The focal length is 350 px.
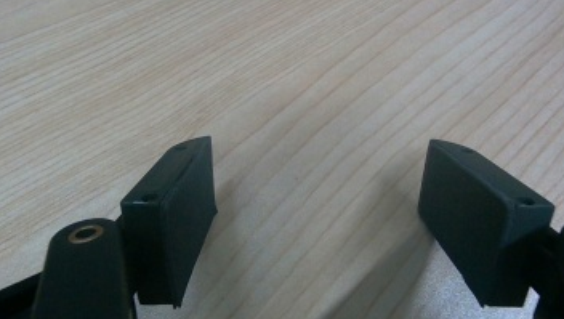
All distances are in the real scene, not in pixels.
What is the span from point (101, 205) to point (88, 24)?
0.298 ft

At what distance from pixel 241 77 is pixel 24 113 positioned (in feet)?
0.28

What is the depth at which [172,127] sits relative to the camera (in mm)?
132

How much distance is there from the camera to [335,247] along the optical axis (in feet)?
0.36

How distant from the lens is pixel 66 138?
0.430 feet

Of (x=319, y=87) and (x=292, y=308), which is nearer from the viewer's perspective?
(x=292, y=308)

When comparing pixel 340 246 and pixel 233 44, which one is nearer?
pixel 340 246

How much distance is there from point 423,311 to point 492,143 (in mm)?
67

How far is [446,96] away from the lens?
13.6 centimetres

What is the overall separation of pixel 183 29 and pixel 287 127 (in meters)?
0.07

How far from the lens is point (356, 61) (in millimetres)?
144

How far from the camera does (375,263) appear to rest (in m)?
0.11

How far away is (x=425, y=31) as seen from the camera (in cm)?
15.1

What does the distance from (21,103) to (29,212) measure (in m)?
0.05

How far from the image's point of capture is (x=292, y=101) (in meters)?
0.14

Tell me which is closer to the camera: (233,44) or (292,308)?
(292,308)

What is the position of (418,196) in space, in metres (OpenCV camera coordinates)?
(0.047, 0.012, 0.118)

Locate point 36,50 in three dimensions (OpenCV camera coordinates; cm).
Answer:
(-10.8, -4.8, 15.2)

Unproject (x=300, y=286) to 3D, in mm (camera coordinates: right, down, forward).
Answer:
(6, 38, 106)

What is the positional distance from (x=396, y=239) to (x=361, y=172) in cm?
2.5

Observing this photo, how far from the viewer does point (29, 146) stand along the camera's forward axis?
130 mm
